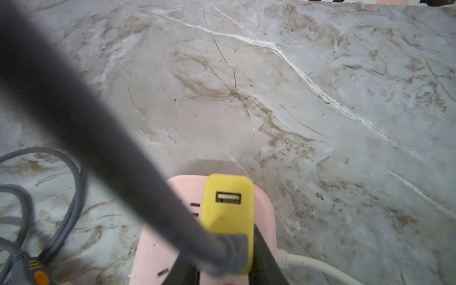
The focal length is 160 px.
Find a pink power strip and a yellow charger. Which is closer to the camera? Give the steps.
Pink power strip: at (155, 257), depth ~ 10.6 cm
Yellow charger: at (235, 219), depth ~ 7.1 cm
Compare the depths: 7.1 < 10.6
Closer to the camera: yellow charger
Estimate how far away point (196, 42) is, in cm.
24.0
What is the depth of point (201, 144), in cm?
17.4
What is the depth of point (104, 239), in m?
0.140
